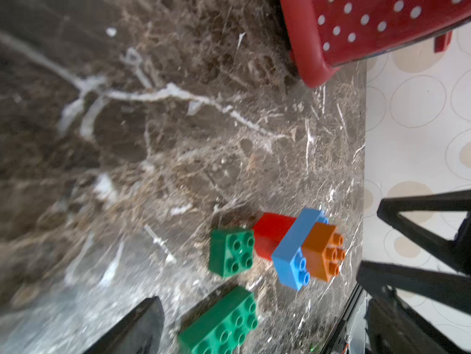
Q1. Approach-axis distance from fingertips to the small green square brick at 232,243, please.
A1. 2.5 inches

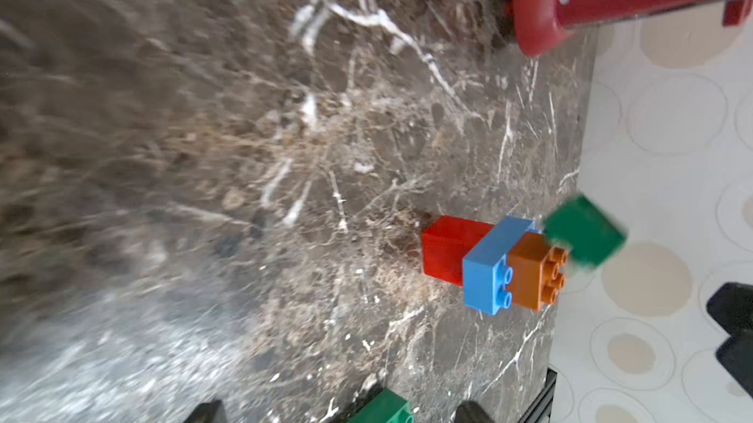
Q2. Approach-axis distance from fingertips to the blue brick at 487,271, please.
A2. 4.3 inches

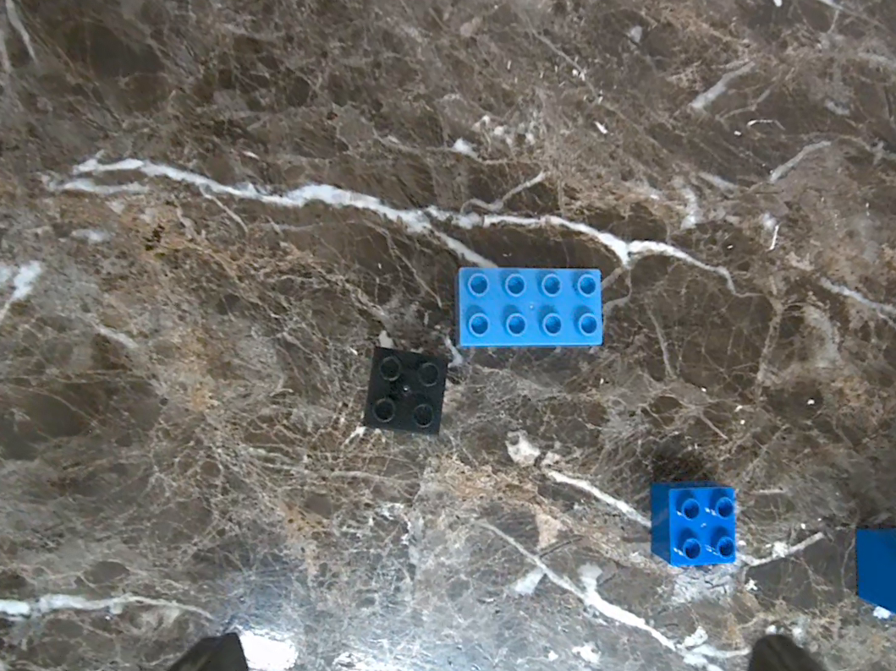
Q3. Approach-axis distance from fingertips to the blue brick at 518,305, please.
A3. 6.5 inches

